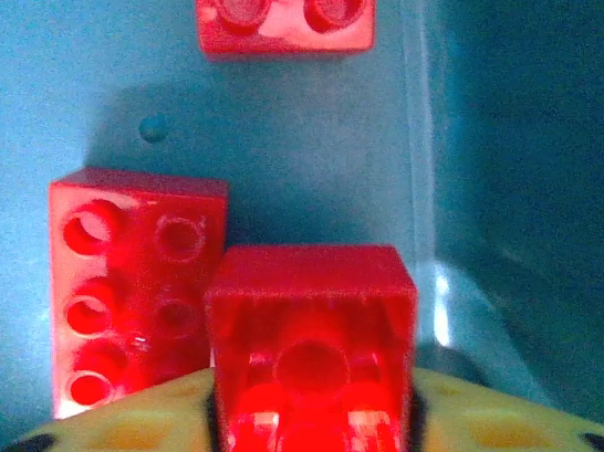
A curtain drawn across the picture starting from the left side would cover which first, the held red brick seen at [309, 346] or the six-stud red brick seen at [135, 285]?
Answer: the six-stud red brick
Does nudging the six-stud red brick seen at [135, 285] on its right side, as the camera sees it, move it closer or farther, relative to the held red brick seen at [309, 346]?
Answer: farther
